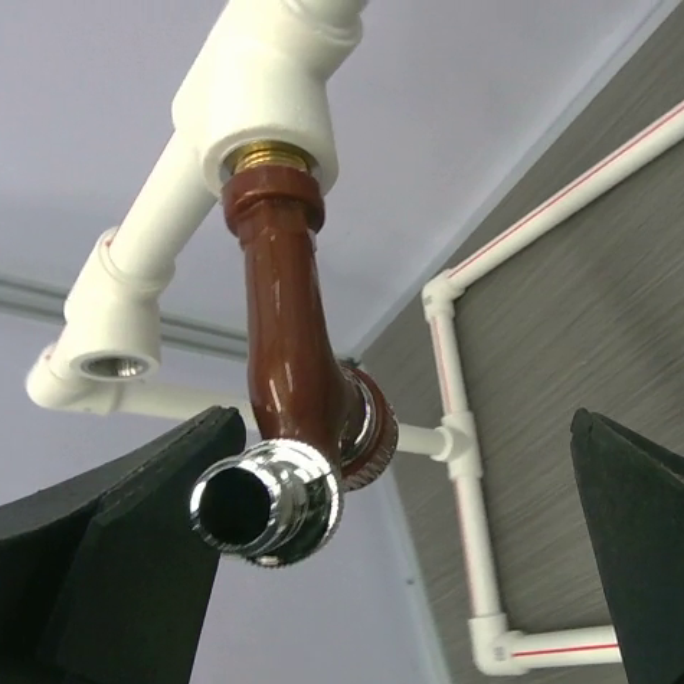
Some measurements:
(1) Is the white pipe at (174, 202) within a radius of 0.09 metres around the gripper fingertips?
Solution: No
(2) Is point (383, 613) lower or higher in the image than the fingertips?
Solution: Lower
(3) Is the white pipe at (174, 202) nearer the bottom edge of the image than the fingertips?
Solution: No
